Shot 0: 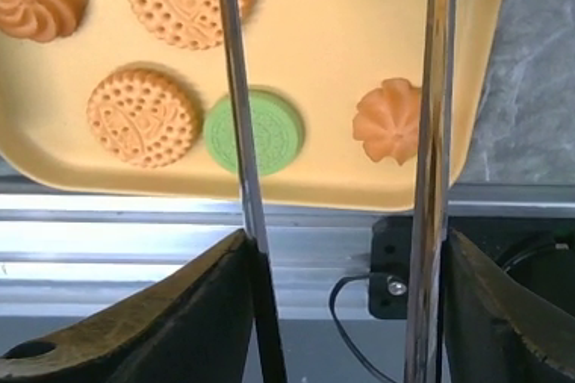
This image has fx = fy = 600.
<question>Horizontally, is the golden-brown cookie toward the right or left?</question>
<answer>left</answer>
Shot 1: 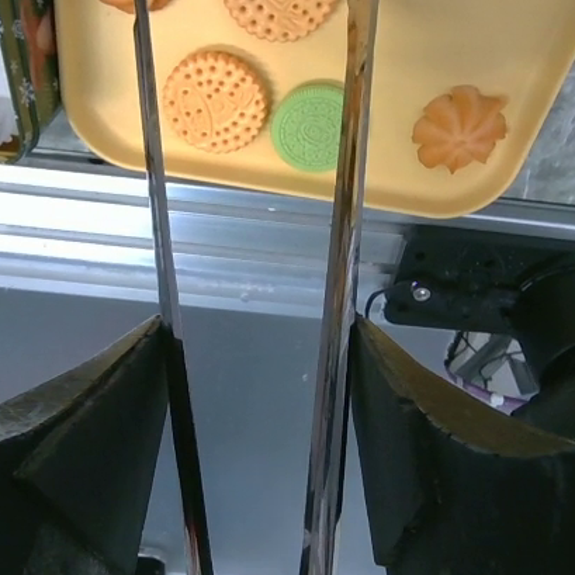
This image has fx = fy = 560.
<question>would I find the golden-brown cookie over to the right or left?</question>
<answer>right</answer>
